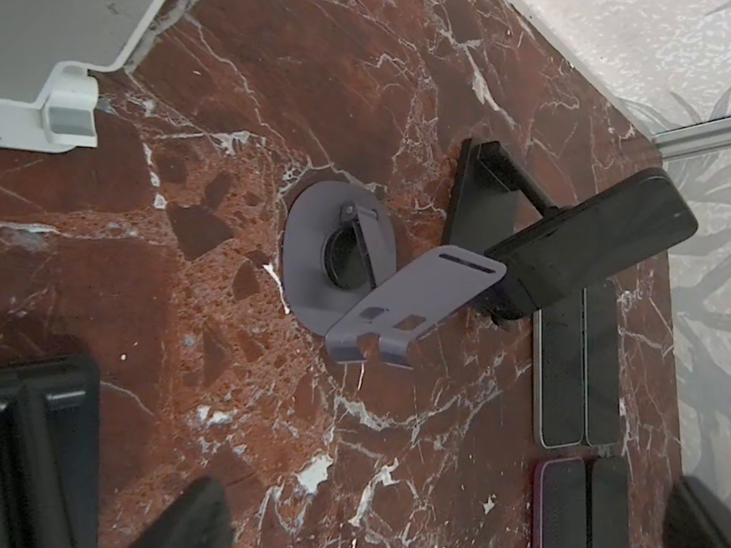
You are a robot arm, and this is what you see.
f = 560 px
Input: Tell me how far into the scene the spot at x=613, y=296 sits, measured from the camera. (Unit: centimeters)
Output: 55.8 cm
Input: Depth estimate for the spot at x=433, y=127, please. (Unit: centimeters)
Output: 39.5 cm
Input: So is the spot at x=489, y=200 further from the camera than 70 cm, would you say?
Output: no
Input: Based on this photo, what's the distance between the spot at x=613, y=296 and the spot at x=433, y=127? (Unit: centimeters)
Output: 29.0 cm
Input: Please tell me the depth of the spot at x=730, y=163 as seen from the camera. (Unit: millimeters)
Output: 716 mm
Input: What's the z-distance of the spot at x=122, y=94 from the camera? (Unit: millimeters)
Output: 254 mm
